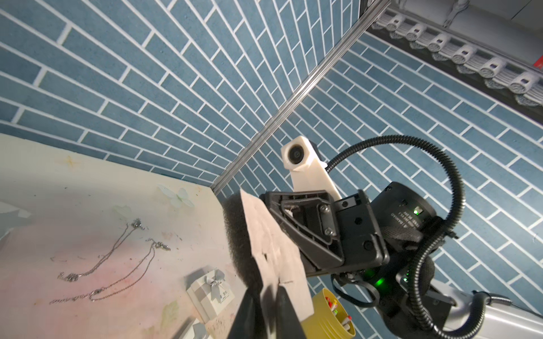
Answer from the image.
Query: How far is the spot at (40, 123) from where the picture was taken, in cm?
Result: Approximately 35.5 cm
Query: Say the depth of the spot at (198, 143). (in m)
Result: Approximately 0.630 m
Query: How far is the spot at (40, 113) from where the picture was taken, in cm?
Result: Approximately 34.7 cm
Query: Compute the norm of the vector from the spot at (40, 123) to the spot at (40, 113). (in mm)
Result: Approximately 19 mm
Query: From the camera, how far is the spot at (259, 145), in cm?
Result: Approximately 79.7 cm
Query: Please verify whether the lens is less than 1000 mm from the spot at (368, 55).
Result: Yes
